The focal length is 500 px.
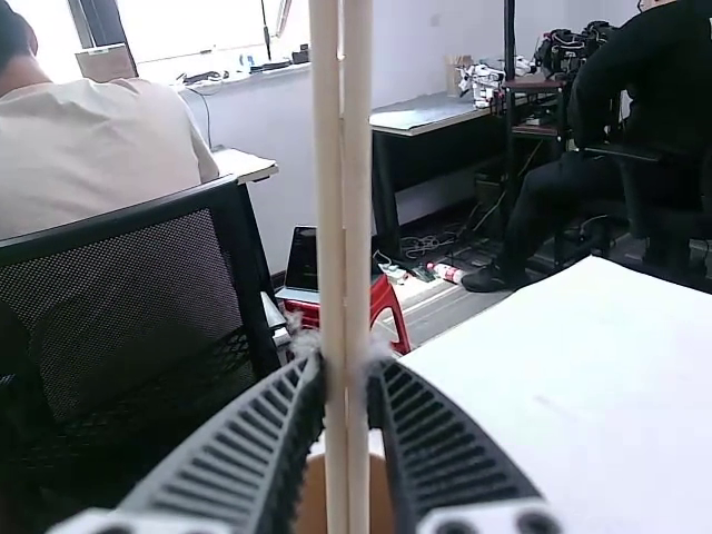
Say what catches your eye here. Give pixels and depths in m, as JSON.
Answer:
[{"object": "chopsticks", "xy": [342, 168], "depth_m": 0.114}]

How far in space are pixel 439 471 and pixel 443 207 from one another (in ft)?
8.566

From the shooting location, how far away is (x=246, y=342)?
2.719 ft

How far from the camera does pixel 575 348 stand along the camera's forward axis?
561mm

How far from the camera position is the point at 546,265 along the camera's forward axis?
6.960 feet

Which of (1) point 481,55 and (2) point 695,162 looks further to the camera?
(1) point 481,55

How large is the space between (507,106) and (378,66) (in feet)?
2.107

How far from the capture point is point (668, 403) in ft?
1.542

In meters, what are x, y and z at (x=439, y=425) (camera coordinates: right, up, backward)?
(0.016, -0.031, -0.100)

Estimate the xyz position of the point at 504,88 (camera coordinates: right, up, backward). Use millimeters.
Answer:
(591, 720, -2023)

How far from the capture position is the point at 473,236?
250.0cm

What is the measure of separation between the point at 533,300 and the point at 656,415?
0.225m

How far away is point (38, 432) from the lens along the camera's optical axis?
2.301ft

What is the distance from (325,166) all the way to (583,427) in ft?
1.450

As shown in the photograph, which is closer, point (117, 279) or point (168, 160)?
point (117, 279)

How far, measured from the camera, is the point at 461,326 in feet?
2.085

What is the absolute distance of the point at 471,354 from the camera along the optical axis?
0.582 meters
